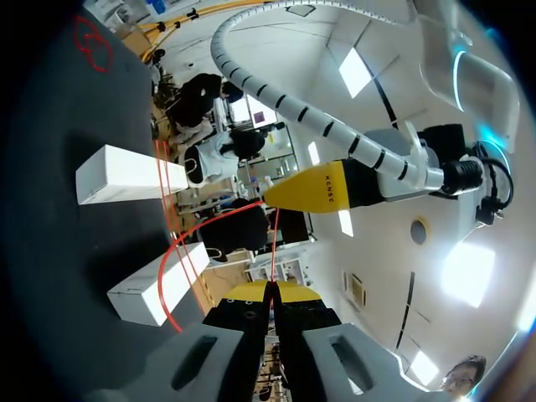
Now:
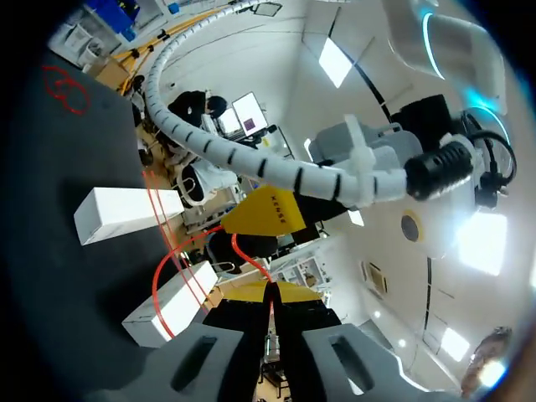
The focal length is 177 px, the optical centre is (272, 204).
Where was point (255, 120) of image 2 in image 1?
[266, 114]
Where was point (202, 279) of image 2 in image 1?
[195, 259]
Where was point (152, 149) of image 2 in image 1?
[159, 124]
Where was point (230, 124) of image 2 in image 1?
[240, 113]
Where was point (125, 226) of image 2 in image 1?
[128, 191]
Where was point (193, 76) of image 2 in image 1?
[212, 60]
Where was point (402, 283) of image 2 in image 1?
[381, 299]
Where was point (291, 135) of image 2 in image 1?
[297, 135]
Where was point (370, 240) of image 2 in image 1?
[357, 252]
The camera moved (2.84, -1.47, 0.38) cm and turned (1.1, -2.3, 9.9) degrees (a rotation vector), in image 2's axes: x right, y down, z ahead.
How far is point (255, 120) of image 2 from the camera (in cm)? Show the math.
Match in image 1: (266, 114)
Lens distortion: too large to triangulate
Depth ≈ 227.0 cm
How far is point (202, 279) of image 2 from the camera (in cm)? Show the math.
Match in image 1: (195, 259)
Lens distortion: too large to triangulate
Depth ≈ 37.6 cm
